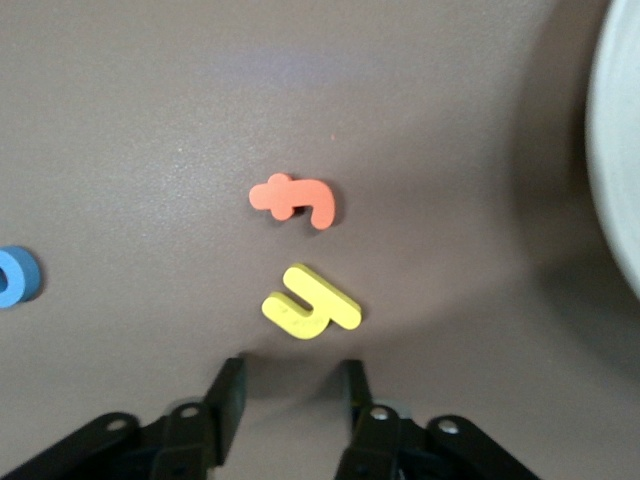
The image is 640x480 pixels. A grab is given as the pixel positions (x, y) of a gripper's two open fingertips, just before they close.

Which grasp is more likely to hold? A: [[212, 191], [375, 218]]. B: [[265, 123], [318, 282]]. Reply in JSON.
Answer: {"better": "A", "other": "blocked"}

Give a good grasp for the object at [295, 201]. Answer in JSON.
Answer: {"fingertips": [[283, 247], [304, 147]]}

